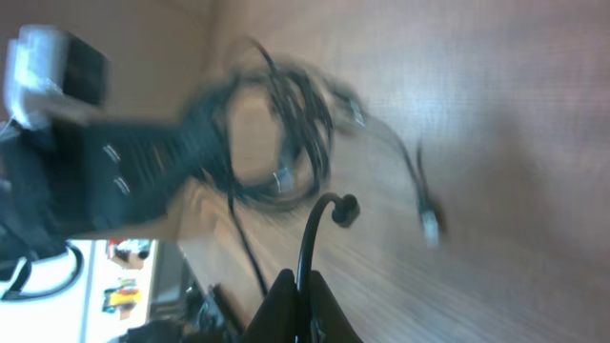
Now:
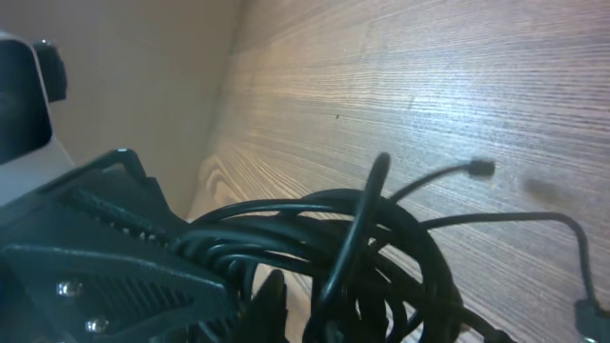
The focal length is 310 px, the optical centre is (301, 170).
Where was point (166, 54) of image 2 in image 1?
[139, 80]
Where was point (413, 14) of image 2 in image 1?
[361, 20]
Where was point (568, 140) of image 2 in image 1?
[500, 123]
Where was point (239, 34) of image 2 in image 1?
[210, 53]
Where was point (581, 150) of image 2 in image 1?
[511, 130]
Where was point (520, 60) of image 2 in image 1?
[454, 54]
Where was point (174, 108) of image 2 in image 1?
hidden
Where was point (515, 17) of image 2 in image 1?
[445, 16]
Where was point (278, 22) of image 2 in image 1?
[244, 38]
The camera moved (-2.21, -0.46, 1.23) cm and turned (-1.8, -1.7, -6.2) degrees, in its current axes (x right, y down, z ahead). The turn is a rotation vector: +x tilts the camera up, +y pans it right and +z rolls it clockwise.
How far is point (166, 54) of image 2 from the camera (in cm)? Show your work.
In image 1: (139, 80)
Lens distortion: small
With the camera's turn undone = (139, 80) rotated by (1.8, 1.7, 6.2) degrees = (160, 54)
Parallax in x = 160 - 166 = -6 px, too small to triangulate
Depth ≈ 81.2 cm
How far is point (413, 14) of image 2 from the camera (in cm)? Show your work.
In image 1: (361, 20)
Lens distortion: small
With the camera's turn undone = (361, 20) rotated by (1.8, 1.7, 6.2) degrees = (388, 15)
Parallax in x = 388 - 413 = -25 px
Pixels from centre = 388 - 301 = 87 px
Depth = (focal length · move right - pixels from centre · move ahead) / parallax = (310 · (-2.21) - 87 · 1.23) / (-25) = (-685.1 - 107.01) / (-25) = -792.11 / (-25) = 31.7 cm
